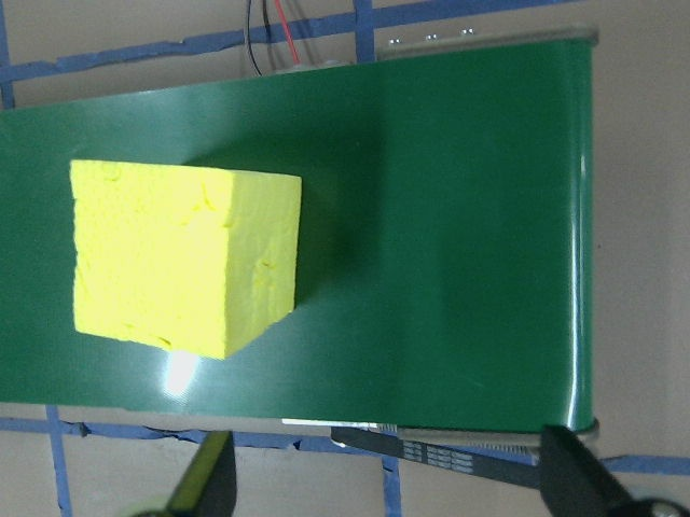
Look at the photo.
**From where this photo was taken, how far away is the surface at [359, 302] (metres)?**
0.209 meters.

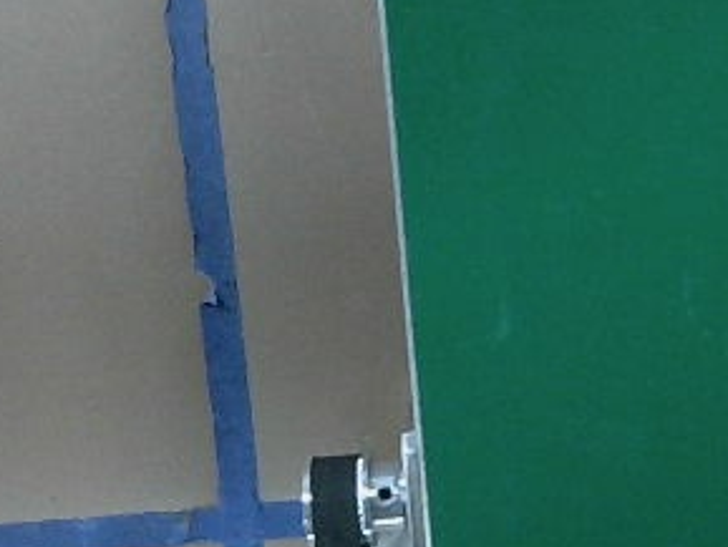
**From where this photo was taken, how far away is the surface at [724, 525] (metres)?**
0.217 meters.

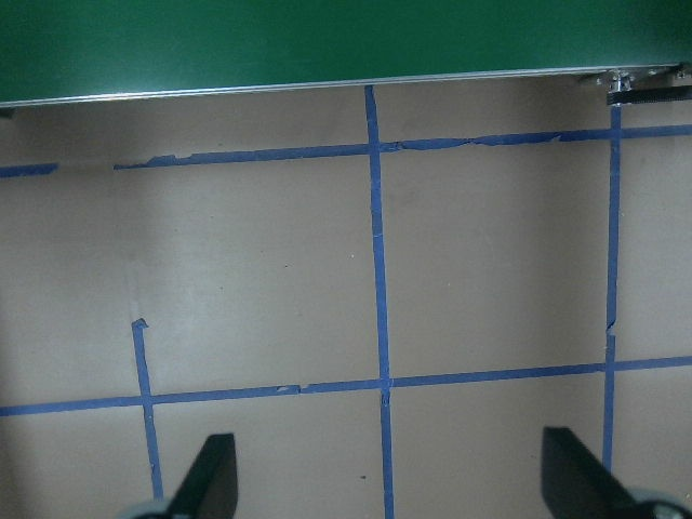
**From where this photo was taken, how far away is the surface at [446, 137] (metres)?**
0.486 meters.

